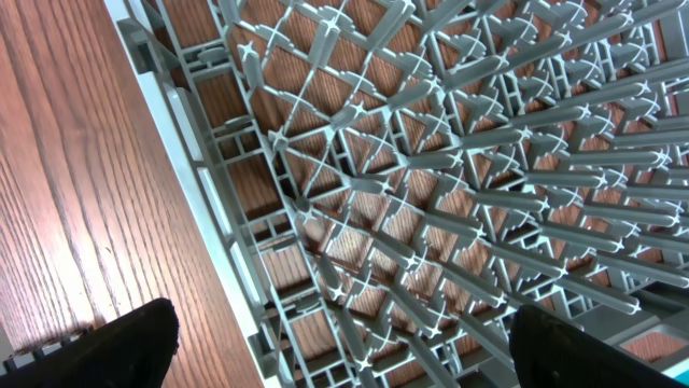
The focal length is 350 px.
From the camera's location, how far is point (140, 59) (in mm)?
199

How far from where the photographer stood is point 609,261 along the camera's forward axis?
34.4 centimetres

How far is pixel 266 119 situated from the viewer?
0.288 meters

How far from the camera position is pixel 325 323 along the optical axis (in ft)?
1.021

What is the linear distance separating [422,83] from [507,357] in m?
0.218

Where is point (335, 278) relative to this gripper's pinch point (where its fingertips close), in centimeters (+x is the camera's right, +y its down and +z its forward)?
(-0.8, 3.4, 18.6)

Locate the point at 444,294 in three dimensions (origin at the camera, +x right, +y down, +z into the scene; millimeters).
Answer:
(92, 93, 326)

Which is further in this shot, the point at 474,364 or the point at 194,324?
the point at 474,364

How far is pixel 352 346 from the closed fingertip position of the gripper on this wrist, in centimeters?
20.0

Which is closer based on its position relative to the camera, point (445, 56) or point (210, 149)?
point (210, 149)

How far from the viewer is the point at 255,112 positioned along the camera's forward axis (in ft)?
0.936

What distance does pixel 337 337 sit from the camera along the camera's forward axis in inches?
12.24

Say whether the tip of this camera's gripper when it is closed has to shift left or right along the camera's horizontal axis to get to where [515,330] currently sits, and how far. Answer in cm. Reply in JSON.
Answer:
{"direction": "right", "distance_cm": 4.7}

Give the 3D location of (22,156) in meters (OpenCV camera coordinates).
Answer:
(-0.250, -0.029, 0.267)

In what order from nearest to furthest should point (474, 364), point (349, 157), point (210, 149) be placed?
point (210, 149) → point (349, 157) → point (474, 364)

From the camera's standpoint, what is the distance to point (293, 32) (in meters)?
0.285

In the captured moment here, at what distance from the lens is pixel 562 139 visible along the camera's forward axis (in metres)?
0.323

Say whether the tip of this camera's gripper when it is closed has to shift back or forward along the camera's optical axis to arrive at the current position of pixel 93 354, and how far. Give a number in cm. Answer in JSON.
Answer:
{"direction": "back", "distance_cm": 3.0}

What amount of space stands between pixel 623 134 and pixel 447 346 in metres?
0.277

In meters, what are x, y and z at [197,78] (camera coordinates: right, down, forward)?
(-0.116, -0.091, 0.272)

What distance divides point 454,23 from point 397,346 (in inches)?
11.67

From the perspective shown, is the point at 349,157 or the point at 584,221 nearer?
the point at 349,157

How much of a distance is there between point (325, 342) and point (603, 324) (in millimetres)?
261

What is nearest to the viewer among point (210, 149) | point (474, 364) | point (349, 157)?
point (210, 149)

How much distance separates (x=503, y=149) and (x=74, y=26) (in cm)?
36.7

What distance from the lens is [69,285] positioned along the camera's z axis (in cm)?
27.9

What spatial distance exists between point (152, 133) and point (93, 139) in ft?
0.146
